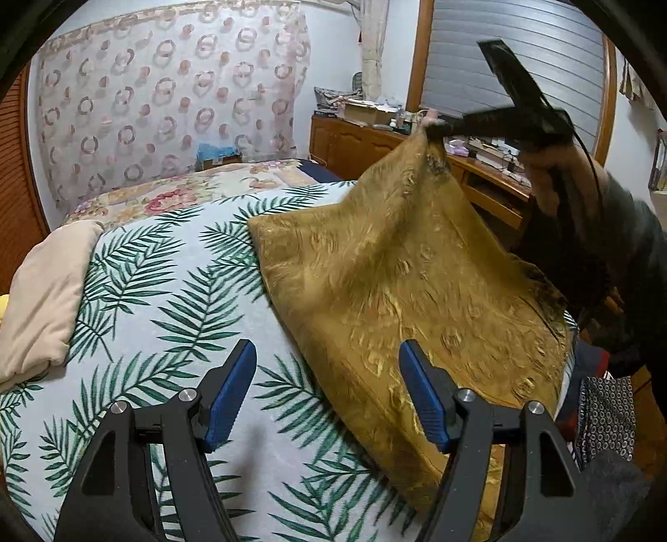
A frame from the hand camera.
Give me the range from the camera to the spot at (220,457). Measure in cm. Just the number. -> 11.8
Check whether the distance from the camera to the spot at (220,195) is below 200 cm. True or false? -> true
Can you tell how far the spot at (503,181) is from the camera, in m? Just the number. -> 1.040
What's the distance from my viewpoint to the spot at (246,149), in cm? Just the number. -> 188.5
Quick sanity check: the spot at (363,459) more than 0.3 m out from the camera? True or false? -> false
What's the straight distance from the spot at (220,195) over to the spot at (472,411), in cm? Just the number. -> 116.3
